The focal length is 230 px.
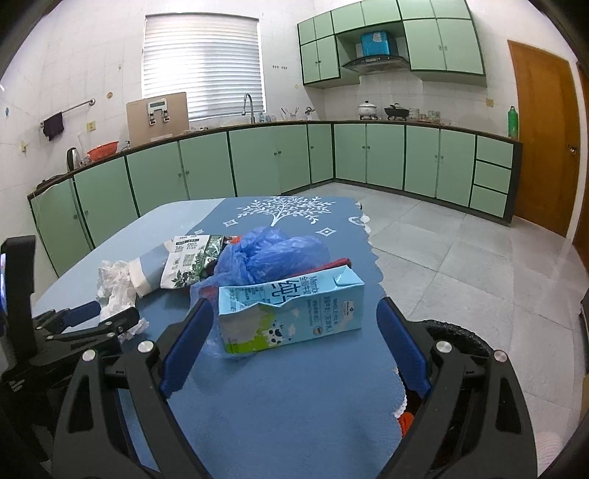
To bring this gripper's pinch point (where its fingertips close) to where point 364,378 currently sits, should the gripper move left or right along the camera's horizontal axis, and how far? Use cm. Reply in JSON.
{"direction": "right", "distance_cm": 5.0}

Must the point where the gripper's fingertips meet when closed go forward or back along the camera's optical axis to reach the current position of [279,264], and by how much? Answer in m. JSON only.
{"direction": "forward", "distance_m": 0.060}

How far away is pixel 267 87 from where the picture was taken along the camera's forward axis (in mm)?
2235

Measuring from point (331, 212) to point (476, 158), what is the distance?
187.6 cm

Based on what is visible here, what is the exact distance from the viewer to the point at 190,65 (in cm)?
157.8

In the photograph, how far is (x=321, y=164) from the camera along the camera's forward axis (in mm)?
2483

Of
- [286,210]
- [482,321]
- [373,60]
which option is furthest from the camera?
[373,60]

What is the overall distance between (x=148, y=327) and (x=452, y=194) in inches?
88.59

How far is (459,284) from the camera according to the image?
882mm

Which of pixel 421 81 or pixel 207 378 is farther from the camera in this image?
pixel 421 81

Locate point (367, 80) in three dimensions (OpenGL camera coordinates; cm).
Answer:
(92.4, 206.0, -224.7)

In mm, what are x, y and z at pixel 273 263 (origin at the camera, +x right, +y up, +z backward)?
(-19, -18, -188)

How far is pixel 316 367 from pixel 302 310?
4.7 centimetres

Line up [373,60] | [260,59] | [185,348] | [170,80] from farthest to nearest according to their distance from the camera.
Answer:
1. [260,59]
2. [373,60]
3. [170,80]
4. [185,348]

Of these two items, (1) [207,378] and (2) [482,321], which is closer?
(1) [207,378]

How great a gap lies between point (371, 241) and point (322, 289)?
4.101ft

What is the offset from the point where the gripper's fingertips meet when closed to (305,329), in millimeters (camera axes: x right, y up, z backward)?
(7, -34, -43)

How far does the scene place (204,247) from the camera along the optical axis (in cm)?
24.1

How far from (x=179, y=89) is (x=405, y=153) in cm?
231.9

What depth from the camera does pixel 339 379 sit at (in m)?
0.14

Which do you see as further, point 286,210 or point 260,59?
point 260,59

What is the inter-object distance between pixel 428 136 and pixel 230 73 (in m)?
2.13

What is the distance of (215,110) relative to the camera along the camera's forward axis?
1960 millimetres

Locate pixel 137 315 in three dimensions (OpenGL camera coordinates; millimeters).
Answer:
(-150, -69, -166)

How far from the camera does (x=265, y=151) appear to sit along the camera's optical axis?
6.421 ft

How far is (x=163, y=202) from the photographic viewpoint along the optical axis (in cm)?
149.5

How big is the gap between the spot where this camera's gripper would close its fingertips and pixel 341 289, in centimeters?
5.0
